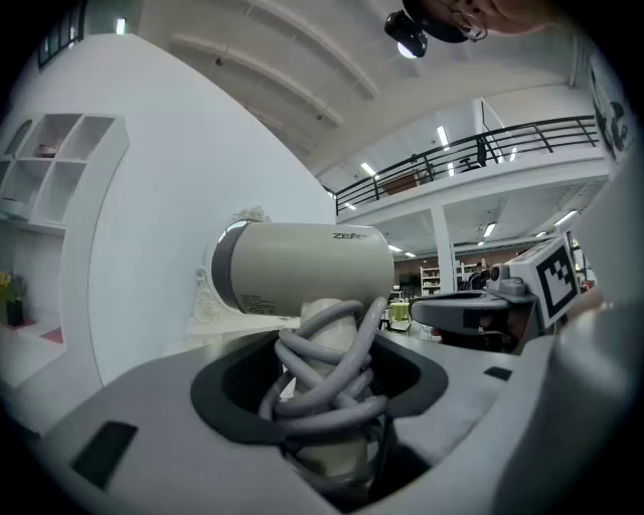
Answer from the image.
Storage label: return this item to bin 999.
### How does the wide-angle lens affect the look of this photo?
It bends straight lines into curves and leaves the corners dark.

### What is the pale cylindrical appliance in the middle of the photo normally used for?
Drying hair

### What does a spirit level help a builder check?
Whether a surface is level

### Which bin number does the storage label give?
Bin 999

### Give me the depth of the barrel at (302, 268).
0.10 m

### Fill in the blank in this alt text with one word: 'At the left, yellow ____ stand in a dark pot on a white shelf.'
Flowers

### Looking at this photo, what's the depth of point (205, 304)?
0.72 m

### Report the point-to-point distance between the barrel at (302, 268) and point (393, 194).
3.69 m

